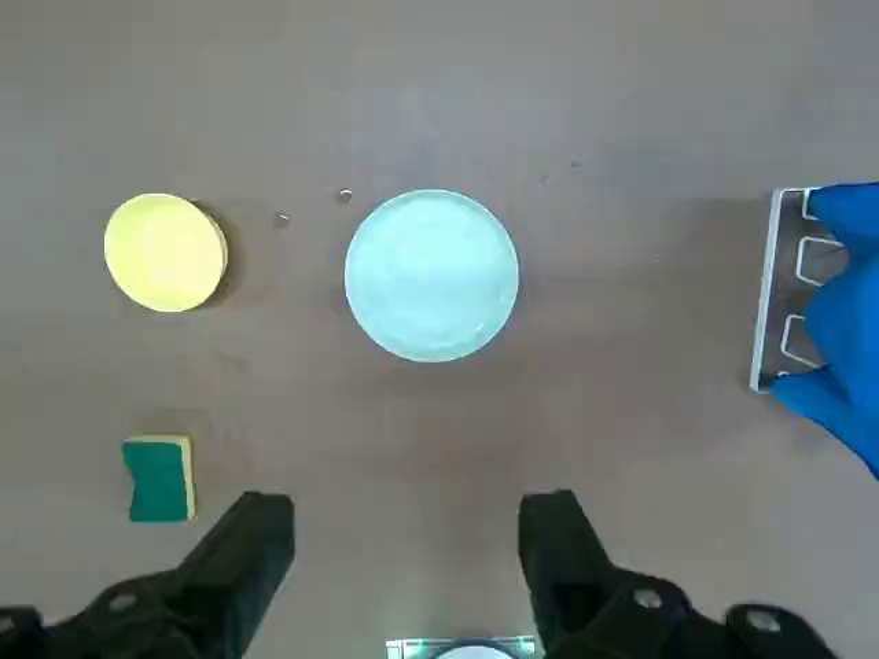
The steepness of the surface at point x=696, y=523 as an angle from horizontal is 0 deg.
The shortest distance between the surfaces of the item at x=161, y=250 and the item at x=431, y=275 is 12 cm.
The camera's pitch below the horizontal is 76 deg.
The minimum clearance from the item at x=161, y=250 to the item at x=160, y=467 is 15 cm.
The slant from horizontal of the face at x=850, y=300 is 80 deg.
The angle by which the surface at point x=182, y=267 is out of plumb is 89 deg.
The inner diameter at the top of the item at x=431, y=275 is 17 cm.
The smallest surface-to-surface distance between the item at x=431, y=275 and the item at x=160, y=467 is 24 cm.
